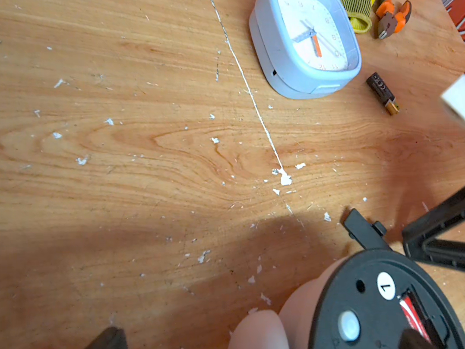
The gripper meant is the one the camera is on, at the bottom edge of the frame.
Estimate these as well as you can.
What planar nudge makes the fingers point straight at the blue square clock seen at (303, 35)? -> 2.8 centimeters right, 7.9 centimeters up
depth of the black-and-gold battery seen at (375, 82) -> about 32.6 centimeters
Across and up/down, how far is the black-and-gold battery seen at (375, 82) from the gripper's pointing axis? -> 11.8 centimeters right, 3.2 centimeters up
